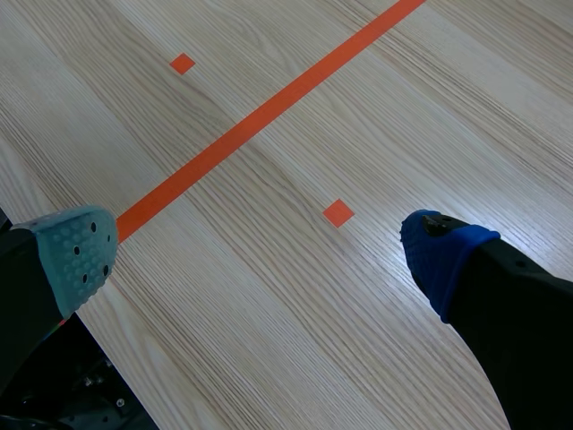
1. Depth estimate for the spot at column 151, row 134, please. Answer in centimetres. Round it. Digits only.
32
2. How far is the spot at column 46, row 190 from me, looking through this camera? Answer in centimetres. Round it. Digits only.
30
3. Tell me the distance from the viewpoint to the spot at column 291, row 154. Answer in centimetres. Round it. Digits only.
32
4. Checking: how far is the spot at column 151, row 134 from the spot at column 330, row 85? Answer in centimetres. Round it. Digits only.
18
